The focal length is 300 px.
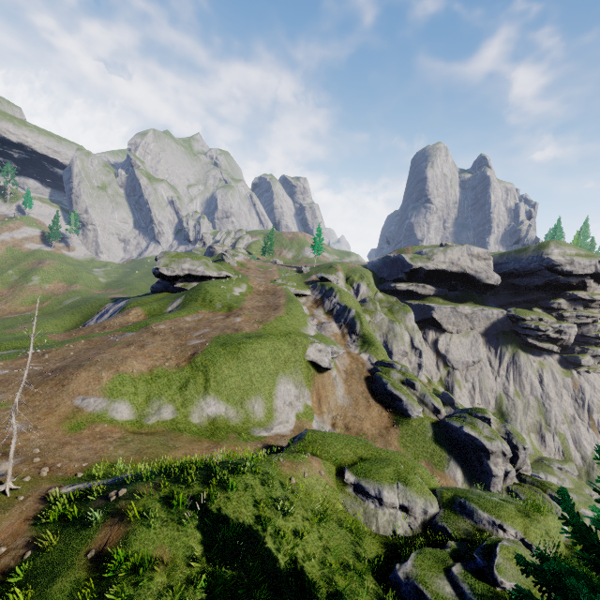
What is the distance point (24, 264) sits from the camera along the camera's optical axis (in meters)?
73.1

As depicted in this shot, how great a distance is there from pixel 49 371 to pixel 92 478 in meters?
12.8

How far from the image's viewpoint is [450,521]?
51.2 ft

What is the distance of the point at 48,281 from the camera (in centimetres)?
6981

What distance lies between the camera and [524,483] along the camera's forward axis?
27094mm

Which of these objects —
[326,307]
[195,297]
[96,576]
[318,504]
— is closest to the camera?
[96,576]

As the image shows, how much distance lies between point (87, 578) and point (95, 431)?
38.9 ft

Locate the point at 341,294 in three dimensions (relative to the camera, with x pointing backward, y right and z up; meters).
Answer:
(-53.12, 7.39, 0.91)

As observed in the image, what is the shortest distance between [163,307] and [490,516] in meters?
42.5

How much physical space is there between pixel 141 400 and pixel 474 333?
62.3 meters

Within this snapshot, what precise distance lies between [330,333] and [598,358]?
203ft

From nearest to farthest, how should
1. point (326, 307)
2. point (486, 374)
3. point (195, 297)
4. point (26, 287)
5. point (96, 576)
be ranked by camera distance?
point (96, 576) → point (195, 297) → point (326, 307) → point (486, 374) → point (26, 287)

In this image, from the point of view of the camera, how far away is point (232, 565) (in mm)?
10594

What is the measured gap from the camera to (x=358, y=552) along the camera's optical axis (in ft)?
45.6

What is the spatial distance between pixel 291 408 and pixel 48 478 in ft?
58.8

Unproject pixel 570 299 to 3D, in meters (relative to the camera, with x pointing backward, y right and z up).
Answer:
(-61.09, 55.08, 0.10)

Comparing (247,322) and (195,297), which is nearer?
(247,322)

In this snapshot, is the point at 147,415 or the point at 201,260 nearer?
the point at 147,415

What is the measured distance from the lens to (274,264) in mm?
73938

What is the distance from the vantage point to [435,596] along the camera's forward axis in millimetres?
11250

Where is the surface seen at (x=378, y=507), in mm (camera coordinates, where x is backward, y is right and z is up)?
(-16625, 4338, -11508)

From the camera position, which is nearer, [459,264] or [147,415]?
[147,415]

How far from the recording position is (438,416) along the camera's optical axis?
1236 inches
